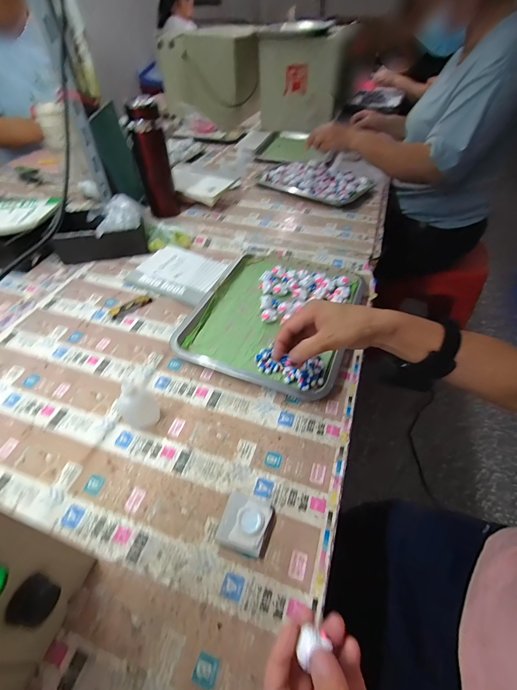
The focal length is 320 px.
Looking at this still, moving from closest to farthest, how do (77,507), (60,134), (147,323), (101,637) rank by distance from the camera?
(101,637) < (77,507) < (147,323) < (60,134)

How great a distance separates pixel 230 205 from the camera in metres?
0.797

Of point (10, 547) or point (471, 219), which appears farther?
point (471, 219)

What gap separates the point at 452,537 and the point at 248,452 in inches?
12.14

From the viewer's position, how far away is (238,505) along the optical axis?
34.7cm

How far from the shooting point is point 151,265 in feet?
2.187

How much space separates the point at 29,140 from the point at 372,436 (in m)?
1.466

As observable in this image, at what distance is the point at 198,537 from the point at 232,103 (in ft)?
4.698

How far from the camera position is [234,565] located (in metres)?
0.318

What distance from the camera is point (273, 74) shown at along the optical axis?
3.510ft

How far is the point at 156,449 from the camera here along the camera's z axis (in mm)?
402

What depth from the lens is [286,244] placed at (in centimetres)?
68.5

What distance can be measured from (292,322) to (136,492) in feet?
0.879

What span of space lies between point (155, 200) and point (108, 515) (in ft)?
2.205

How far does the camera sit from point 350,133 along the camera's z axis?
0.731m

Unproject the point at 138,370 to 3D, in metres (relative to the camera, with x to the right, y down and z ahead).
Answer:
(-0.184, 0.040, 0.487)

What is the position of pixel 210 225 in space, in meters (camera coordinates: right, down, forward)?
(-0.111, -0.278, 0.737)

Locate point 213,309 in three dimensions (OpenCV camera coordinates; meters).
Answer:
(-0.082, -0.064, 0.574)

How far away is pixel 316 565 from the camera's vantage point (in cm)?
31.7

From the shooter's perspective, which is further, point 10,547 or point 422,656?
point 422,656

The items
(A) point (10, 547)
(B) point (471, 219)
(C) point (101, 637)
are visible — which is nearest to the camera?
(A) point (10, 547)

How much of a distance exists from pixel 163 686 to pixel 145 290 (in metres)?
0.534

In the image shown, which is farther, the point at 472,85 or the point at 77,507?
the point at 472,85
